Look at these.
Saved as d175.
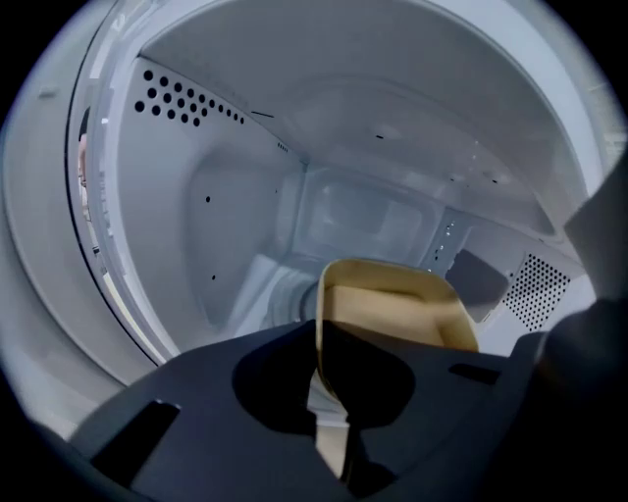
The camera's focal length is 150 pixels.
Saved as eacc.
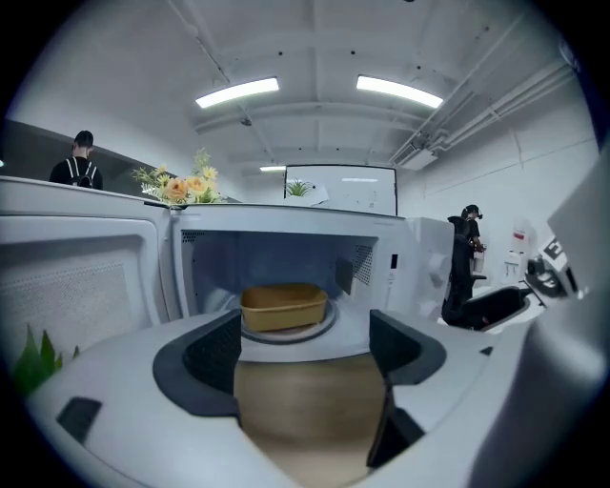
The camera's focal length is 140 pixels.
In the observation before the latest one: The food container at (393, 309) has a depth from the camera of 14.6cm.
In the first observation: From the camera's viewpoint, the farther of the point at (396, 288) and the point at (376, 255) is the point at (376, 255).
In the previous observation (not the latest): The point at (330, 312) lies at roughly 13.5cm from the camera.
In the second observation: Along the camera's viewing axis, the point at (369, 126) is 251.1cm out.
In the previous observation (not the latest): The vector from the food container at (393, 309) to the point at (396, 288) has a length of 2.3cm.
